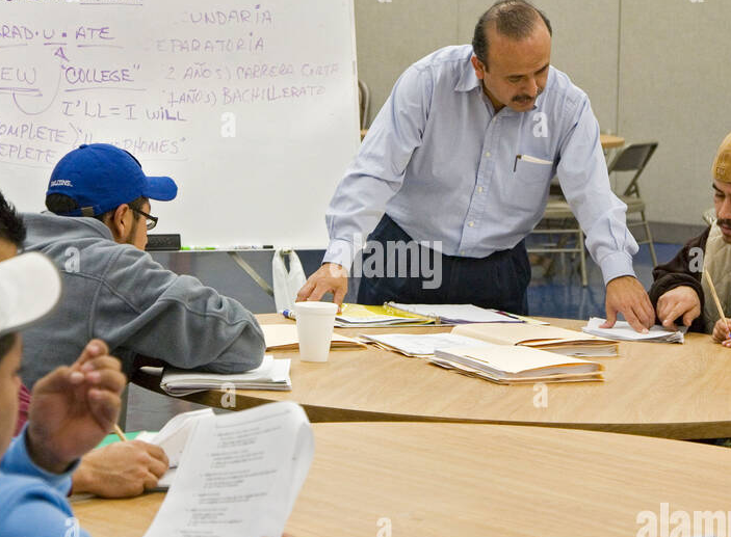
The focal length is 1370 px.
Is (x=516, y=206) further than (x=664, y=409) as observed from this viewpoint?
Yes

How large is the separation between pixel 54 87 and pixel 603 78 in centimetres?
631

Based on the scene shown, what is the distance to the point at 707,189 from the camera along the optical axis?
1036 centimetres

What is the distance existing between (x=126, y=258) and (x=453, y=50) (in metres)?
1.55

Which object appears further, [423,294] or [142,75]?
[142,75]

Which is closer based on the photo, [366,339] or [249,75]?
[366,339]

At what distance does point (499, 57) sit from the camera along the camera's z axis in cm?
370

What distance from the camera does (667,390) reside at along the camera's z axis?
2.81 m

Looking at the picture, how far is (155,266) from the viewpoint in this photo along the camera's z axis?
9.09ft

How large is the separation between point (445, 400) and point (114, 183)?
843mm

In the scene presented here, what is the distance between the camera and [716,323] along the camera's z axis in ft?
11.1

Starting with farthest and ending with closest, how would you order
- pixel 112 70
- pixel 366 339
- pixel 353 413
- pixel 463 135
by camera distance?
pixel 112 70
pixel 463 135
pixel 366 339
pixel 353 413

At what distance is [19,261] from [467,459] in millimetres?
1014

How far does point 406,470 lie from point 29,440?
688 mm

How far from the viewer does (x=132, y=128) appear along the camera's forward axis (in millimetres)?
5475

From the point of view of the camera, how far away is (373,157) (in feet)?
12.8

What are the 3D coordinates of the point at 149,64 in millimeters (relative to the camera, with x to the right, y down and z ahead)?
(-862, -812, 5525)

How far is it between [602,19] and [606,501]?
9.02m

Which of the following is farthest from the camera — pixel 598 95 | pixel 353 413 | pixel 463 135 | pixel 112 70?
pixel 598 95

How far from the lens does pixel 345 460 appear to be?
2295mm

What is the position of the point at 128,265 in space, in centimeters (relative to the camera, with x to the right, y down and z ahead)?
(-47, -1, 274)

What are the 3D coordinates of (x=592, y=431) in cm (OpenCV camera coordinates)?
(42, 30, 253)

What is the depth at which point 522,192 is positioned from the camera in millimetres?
3971
